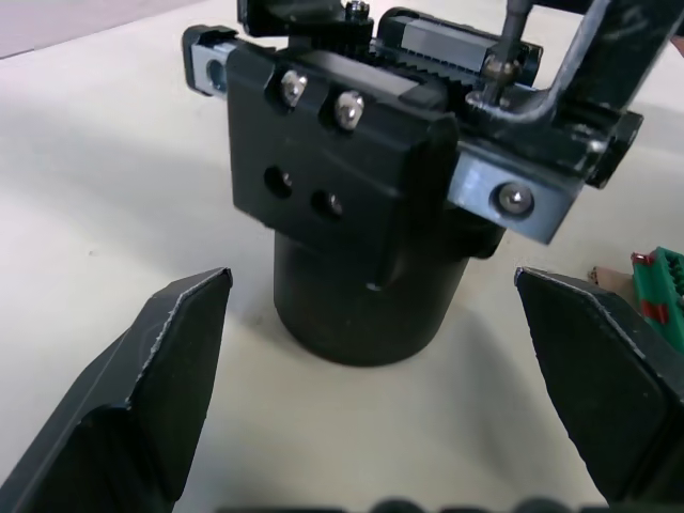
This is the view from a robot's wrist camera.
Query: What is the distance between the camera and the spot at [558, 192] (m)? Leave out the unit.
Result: 0.057
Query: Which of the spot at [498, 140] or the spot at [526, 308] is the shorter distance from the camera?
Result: spot at [498, 140]
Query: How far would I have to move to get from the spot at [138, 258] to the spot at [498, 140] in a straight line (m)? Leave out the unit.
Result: 0.100
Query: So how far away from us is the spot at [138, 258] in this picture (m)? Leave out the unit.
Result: 0.118
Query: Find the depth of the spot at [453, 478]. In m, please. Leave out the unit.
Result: 0.086
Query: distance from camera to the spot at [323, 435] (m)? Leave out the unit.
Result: 0.090
